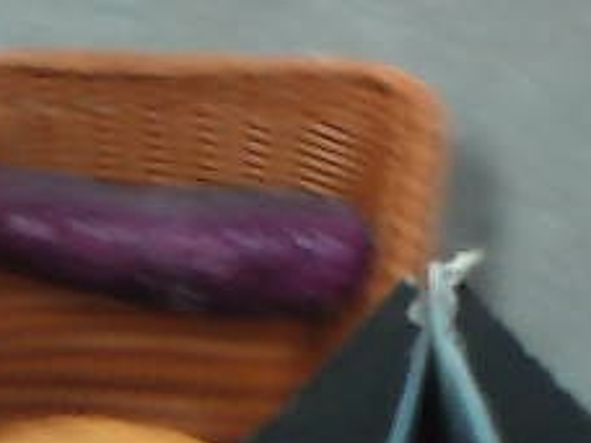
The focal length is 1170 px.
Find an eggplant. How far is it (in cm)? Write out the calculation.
Pixel: (185, 249)
Endpoints: (106, 295), (117, 184)
Apparent span = √((117 − 106)² + (295 − 184)²) = 112 px
Physical span ≈ 3.4 cm
Depth = focal length × physical span / apparent span = 1170 × 3.4 / 112 = 35.5 cm
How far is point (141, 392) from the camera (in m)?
0.37
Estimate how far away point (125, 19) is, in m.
0.56
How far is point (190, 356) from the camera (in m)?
0.38
